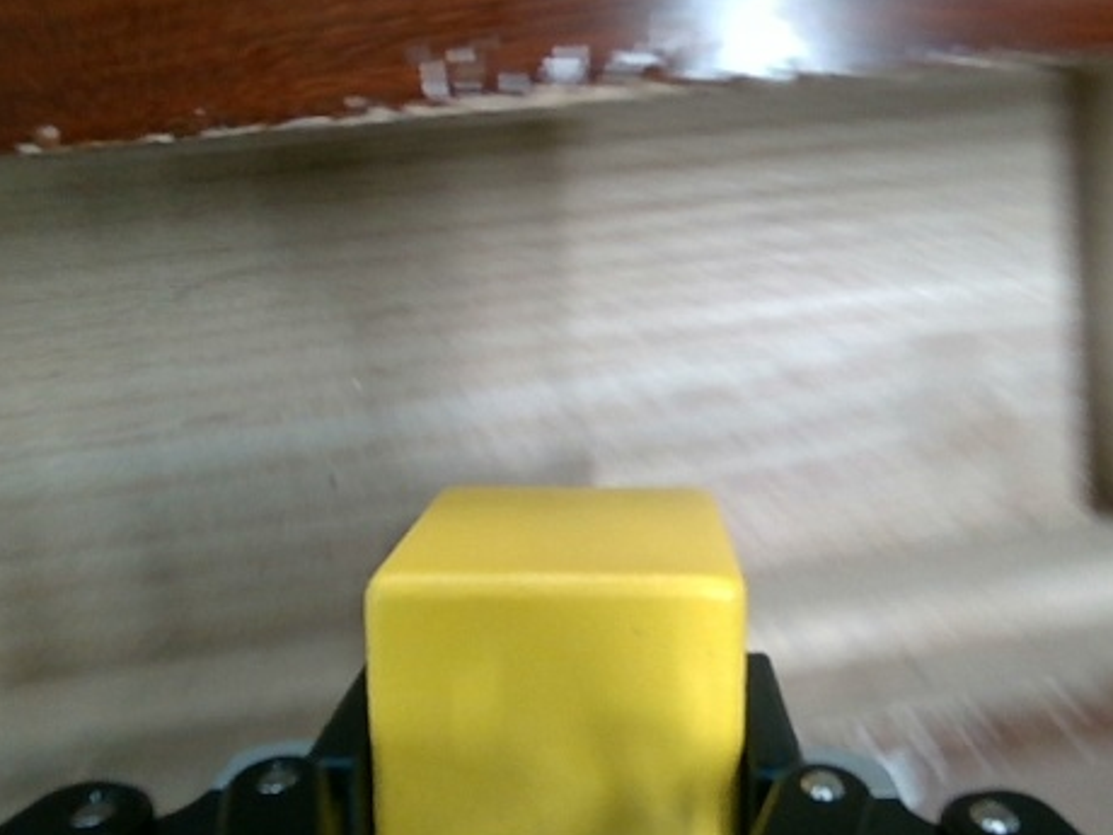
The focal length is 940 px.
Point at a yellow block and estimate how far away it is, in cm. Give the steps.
Pixel: (555, 630)
Edges: (371, 707), (741, 707)
Apparent size = 741 - 371 = 370 px
Actual size ≈ 5.0 cm
Distance from the camera = focal length * actual size / apparent size = 940 * 5.0 / 370 = 12.7 cm
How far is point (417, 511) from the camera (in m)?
0.242
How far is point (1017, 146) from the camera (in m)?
0.252
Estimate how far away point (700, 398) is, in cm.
24.7
